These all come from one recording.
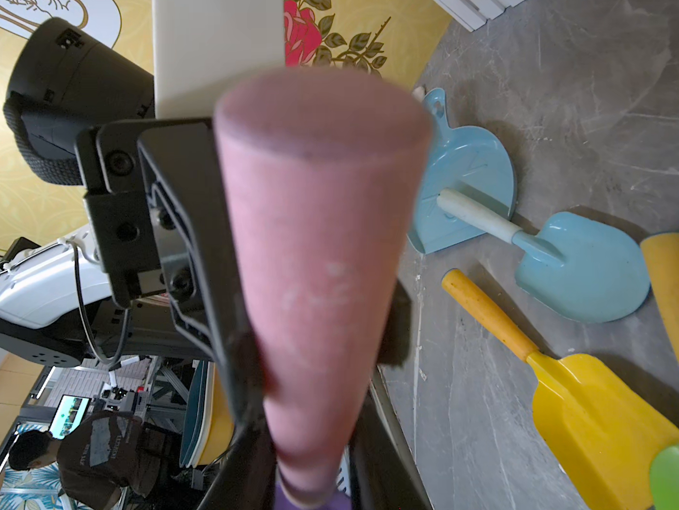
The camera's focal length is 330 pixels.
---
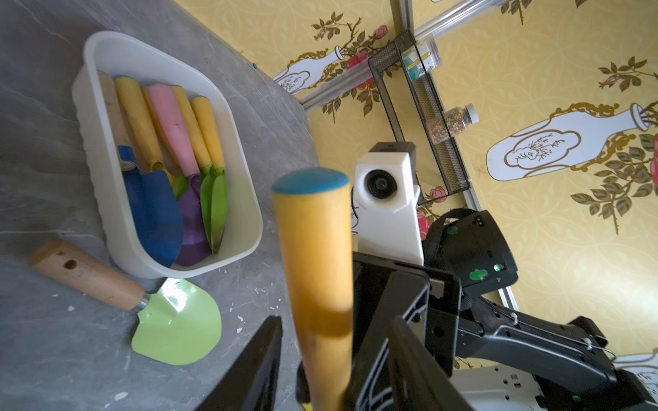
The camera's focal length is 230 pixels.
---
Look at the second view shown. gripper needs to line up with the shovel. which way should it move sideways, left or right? Left.
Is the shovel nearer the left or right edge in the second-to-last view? Right.
